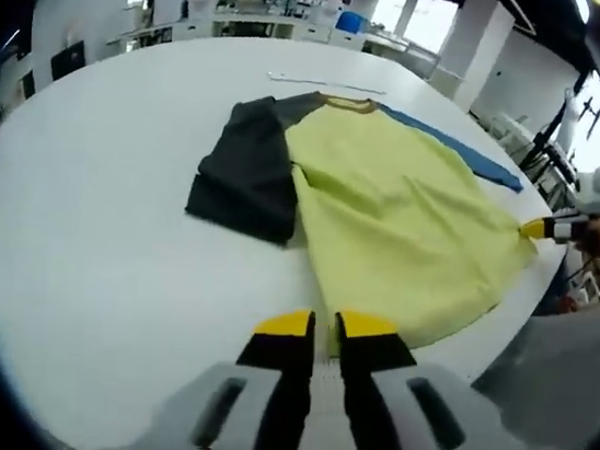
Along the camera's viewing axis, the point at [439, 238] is 226 millimetres out.
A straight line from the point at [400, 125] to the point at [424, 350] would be 387 millimetres long.
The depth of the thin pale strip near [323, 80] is 470 millimetres.
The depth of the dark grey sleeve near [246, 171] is 227 millimetres.
